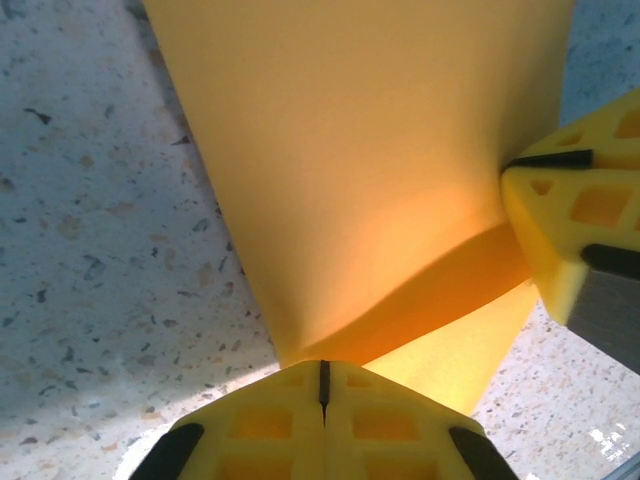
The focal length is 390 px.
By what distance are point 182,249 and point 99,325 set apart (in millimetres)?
23

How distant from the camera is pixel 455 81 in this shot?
3.53 inches

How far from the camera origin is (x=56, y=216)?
0.221 feet

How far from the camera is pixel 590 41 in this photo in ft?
0.342

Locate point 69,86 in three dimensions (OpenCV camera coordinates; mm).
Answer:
(-40, -24, 61)

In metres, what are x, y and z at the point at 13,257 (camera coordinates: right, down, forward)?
(-0.053, 0.003, 0.067)

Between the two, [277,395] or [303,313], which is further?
[303,313]

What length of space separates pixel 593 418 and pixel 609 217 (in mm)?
182

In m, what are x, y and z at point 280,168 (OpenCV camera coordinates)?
(-0.008, -0.015, 0.080)

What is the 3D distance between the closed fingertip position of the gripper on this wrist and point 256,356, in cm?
1.8

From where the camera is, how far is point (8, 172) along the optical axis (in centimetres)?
6.2

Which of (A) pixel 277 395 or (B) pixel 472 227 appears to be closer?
(A) pixel 277 395

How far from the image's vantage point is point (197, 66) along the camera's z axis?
0.222 ft

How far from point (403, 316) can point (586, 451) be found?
0.203 meters

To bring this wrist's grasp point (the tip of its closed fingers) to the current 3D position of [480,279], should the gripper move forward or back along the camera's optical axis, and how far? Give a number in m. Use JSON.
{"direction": "forward", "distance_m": 0.018}

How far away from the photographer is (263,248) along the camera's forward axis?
0.281 ft

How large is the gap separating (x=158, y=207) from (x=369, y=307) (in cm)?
5.8

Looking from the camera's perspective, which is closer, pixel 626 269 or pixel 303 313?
pixel 626 269

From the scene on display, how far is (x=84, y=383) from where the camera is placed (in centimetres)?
8.1

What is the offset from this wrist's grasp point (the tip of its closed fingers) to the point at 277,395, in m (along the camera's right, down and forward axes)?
(-0.009, -0.005, -0.020)

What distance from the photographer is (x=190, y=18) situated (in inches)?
2.53

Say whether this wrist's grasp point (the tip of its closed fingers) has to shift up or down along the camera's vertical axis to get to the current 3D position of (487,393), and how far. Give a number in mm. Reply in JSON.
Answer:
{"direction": "down", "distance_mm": 26}

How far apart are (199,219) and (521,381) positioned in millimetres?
150

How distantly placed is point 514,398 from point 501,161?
0.111 meters

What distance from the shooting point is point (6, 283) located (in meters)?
0.068
